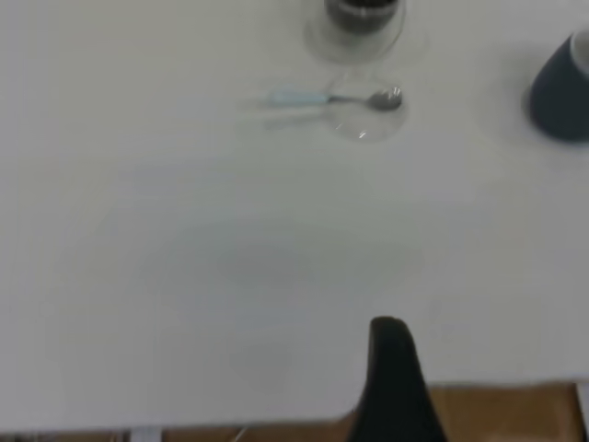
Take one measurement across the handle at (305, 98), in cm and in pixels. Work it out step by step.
Actual size ≈ 6.2 cm
Endpoints: (269, 98), (329, 98)
Size in pixels = 329 − 269 = 60 px
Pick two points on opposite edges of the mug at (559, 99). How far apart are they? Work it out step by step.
Actual size ≈ 9.1 cm
Endpoints: (559, 49), (559, 138)
Size in pixels = 138 − 49 = 89 px
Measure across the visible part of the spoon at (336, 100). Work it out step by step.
Actual size ≈ 13.8 cm
Endpoints: (270, 102), (402, 99)
Size in pixels = √((402 − 270)² + (102 − 99)²) = 132 px
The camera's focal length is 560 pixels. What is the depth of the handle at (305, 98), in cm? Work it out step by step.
Distance from the camera = focal length × actual size / size in pixels = 560 × 6.2 / 60 = 57.9 cm
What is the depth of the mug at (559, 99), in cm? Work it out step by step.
Distance from the camera = focal length × actual size / size in pixels = 560 × 9.1 / 89 = 57.3 cm
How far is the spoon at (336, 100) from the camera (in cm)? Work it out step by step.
Distance from the camera = focal length × actual size / size in pixels = 560 × 13.8 / 132 = 58.5 cm
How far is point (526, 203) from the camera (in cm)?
55.1
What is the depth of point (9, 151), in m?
0.53
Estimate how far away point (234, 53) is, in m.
0.60
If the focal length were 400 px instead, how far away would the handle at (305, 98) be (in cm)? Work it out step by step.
Distance from the camera = focal length × actual size / size in pixels = 400 × 6.2 / 60 = 41.3 cm
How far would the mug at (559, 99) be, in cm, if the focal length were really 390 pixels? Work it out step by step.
Distance from the camera = focal length × actual size / size in pixels = 390 × 9.1 / 89 = 39.9 cm
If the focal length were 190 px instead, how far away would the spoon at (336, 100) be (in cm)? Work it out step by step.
Distance from the camera = focal length × actual size / size in pixels = 190 × 13.8 / 132 = 19.9 cm
